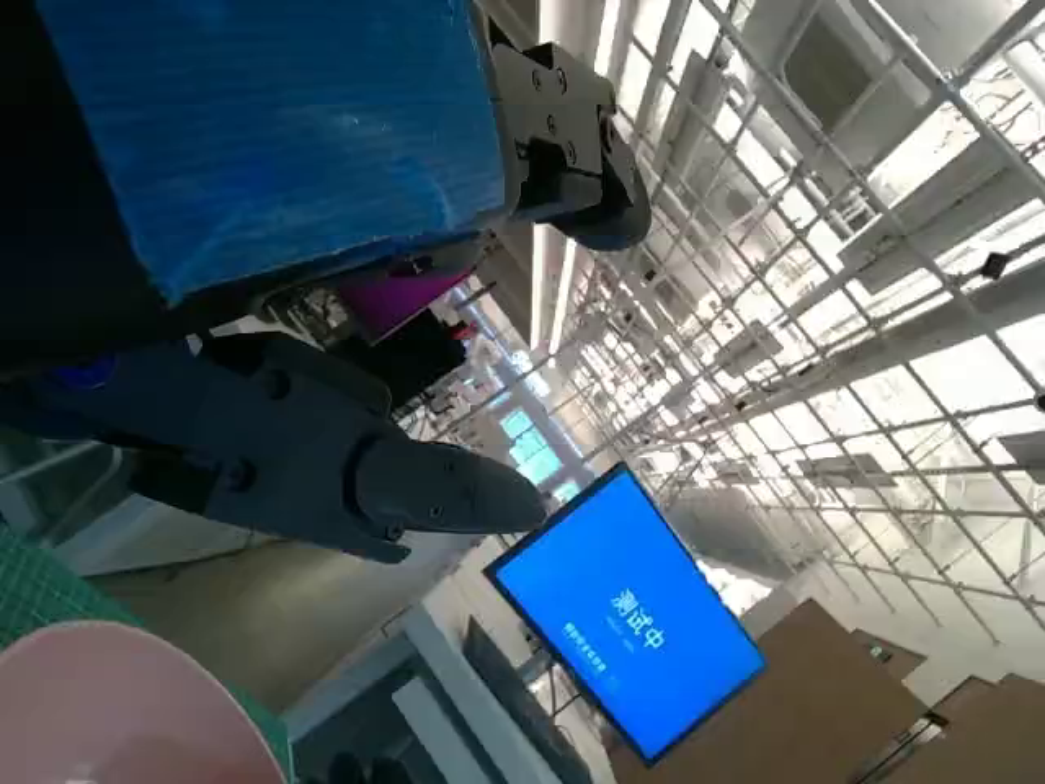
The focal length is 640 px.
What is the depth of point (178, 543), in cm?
168.3
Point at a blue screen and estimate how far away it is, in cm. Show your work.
Location: (629, 628)
Opposite edges: (565, 669), (696, 564)
Size in the image = √((696 − 565)² + (669 − 564)²) = 168 px
Physical size ≈ 30.8 cm
Depth = focal length × physical size ÷ size in the image = 640 × 30.8 ÷ 168 = 117.3 cm
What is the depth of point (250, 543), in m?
2.209
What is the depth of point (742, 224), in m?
4.088
